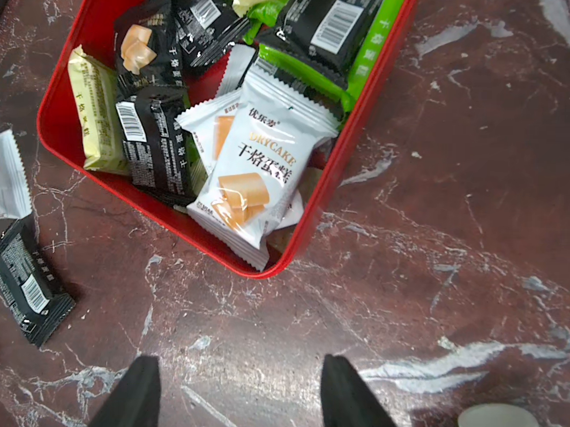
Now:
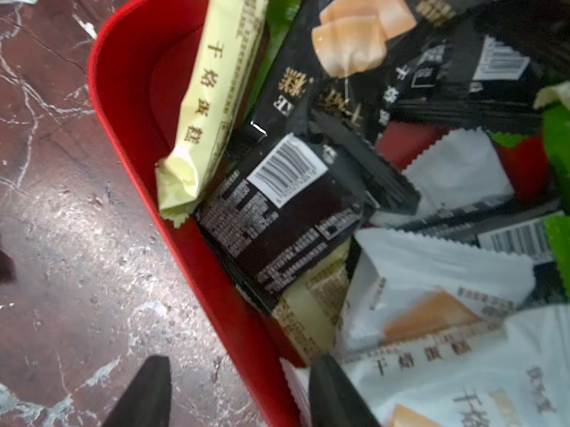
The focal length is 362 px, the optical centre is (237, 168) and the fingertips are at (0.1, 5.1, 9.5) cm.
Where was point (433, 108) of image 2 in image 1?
[207, 54]
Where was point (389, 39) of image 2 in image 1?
[147, 43]
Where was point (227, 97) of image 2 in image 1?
[93, 109]
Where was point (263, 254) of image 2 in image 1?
[161, 172]
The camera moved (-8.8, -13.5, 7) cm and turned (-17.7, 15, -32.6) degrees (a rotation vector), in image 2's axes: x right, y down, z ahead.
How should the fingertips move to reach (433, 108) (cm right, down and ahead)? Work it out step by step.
Match in image 1: (207, 54)
Lens distortion: small
Without the rotation = (207, 54) rotated by (17.7, -15, 32.6) degrees = (217, -115)
Parallax in y = -115 − 108 = -223 px
Pixels from centre = -115 − 168 = -283 px
Depth = (focal length × move down − pixels from centre × move ahead) / parallax = (362 × (-13.5) − (-283) × 7) / (-223) = (-4887 − (-1981)) / (-223) = -2906 / (-223) = 13.0 cm
Right of the camera ≈ 7.1 cm
Down from the camera ≈ -2.0 cm
Offset = (right, down, depth) − fingertips = (7.1, -2.0, 13.0) − (0.1, 5.1, 9.5) = (7.0, -7.1, 3.5) cm
Would closing now pinch that exact spot? no
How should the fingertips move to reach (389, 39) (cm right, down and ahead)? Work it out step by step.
Match in image 1: (147, 43)
Lens distortion: small
Without the rotation = (147, 43) rotated by (17.7, -15, 32.6) degrees = (160, -187)
Parallax in x = 160 − 389 = -229 px
Pixels from centre = 160 − 237 = -77 px
Depth = (focal length × move right − pixels from centre × move ahead) / parallax = (362 × (-8.8) − (-77) × 7) / (-229) = (-3185.6 − (-539)) / (-229) = -2646.6 / (-229) = 11.6 cm
Right of the camera ≈ 4.9 cm
Down from the camera ≈ -3.8 cm
Offset = (right, down, depth) − fingertips = (4.9, -3.8, 11.6) − (0.1, 5.1, 9.5) = (4.8, -8.9, 2.1) cm
Would closing now pinch that exact spot? no
